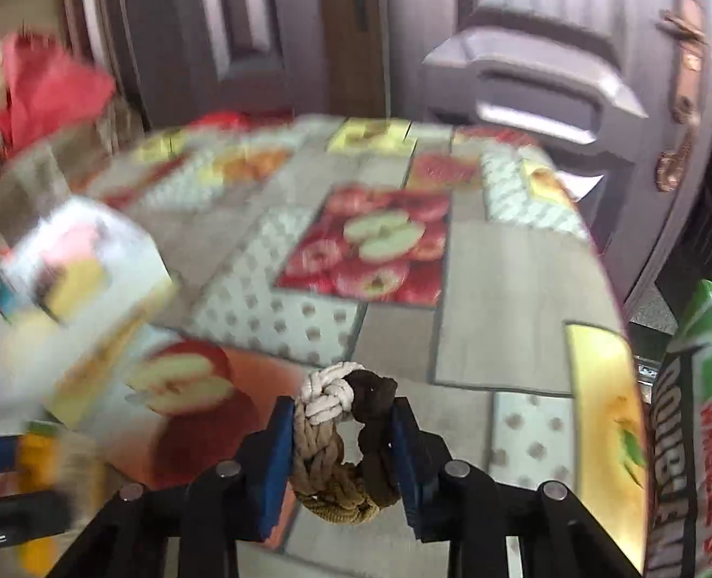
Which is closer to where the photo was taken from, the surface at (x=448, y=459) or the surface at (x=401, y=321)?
The surface at (x=448, y=459).
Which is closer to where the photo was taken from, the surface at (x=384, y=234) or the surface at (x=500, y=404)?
The surface at (x=500, y=404).
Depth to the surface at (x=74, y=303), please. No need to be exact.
About 20 cm.
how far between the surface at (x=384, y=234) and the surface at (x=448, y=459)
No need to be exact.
About 21 cm.
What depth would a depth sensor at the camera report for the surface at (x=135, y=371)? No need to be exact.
About 18 cm.
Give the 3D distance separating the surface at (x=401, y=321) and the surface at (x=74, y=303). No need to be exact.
About 26 cm.
